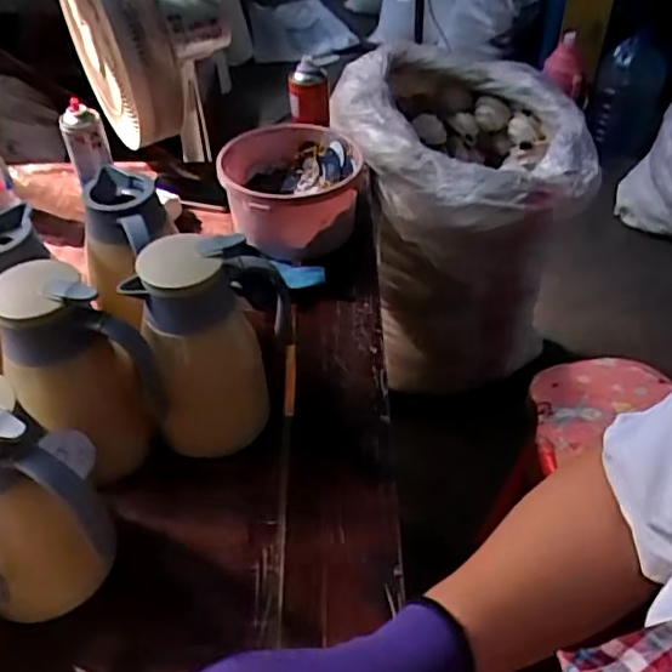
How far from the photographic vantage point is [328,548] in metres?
0.746

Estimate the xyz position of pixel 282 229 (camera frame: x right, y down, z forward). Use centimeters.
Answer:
(-8.3, -16.2, 105.3)

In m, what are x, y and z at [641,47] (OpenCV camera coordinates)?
(0.995, -0.939, 2.245)

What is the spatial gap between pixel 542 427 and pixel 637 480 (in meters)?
0.804

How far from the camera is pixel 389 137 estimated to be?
123.9 cm

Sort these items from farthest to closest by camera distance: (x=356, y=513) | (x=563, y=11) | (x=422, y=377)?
(x=563, y=11) > (x=422, y=377) > (x=356, y=513)

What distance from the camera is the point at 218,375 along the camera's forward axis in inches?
30.21

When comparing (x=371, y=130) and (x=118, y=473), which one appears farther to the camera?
(x=371, y=130)

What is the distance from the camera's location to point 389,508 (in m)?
0.771

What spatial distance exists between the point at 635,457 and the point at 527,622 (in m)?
0.106

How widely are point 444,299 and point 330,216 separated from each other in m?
0.406

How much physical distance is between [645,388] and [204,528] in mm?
781

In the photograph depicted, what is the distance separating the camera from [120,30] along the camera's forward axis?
126.1 cm

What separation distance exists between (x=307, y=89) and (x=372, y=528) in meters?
0.804

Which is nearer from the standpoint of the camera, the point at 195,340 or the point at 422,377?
the point at 195,340

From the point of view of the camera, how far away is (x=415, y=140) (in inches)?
48.61

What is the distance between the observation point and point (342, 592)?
27.88 inches

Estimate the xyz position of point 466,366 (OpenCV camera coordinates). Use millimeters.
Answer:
(291, 69, 1537)

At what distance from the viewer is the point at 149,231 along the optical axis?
859 mm

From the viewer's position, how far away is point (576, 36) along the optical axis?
240.6 centimetres

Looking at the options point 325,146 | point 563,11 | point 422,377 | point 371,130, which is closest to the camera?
point 325,146

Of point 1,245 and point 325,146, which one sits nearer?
point 1,245

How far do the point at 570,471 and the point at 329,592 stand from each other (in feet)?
1.217
